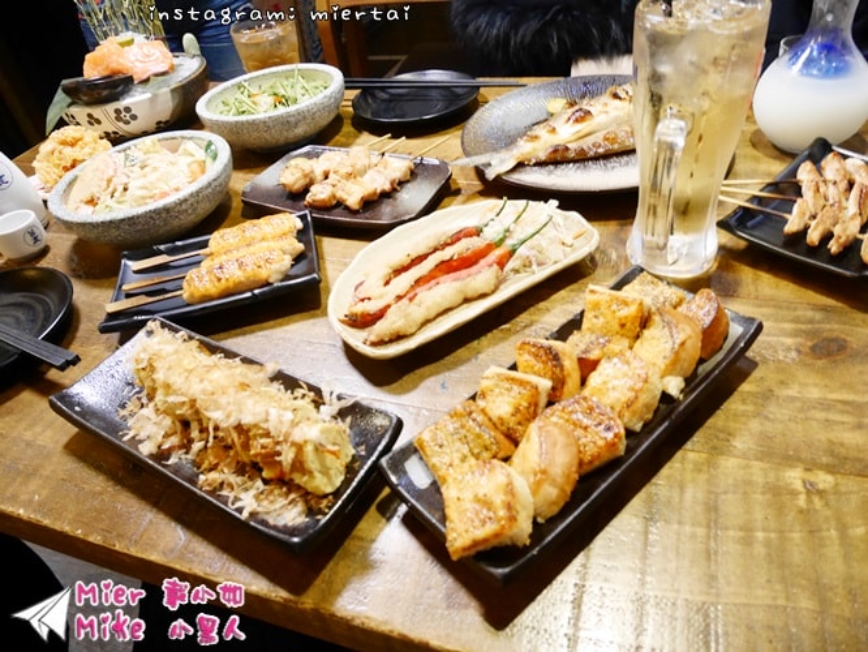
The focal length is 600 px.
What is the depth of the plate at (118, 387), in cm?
38.9
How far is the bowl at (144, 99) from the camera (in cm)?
82.9
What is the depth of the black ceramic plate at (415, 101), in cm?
77.4
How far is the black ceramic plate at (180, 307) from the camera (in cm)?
53.0
